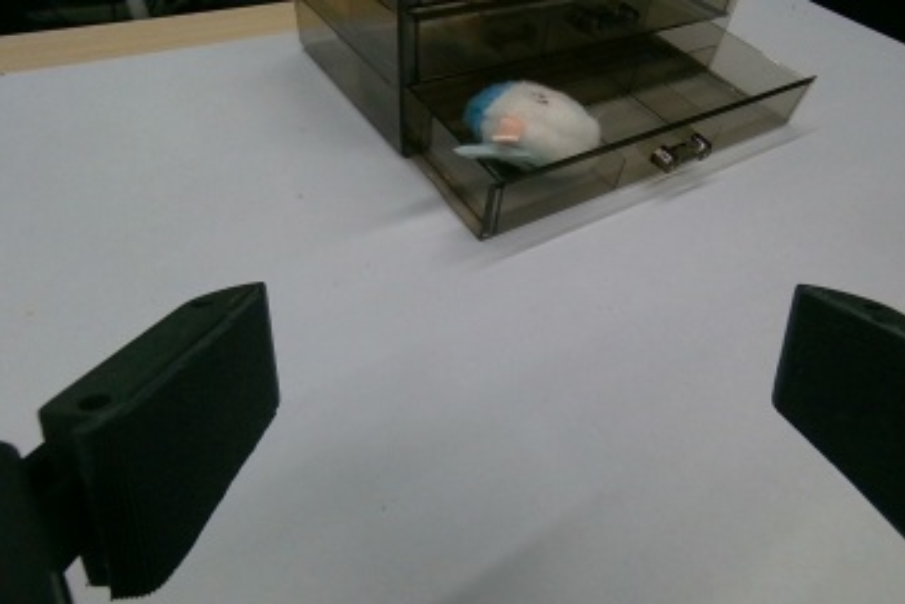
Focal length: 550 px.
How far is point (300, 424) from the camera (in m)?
0.172
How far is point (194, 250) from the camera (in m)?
0.215
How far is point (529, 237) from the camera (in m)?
0.241
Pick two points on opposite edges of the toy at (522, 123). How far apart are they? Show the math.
Physical span ≈ 6.4 cm
Edges: (462, 112), (601, 139)
Apparent span = sqrt((601 - 462)^2 + (139 - 112)^2) = 142 px
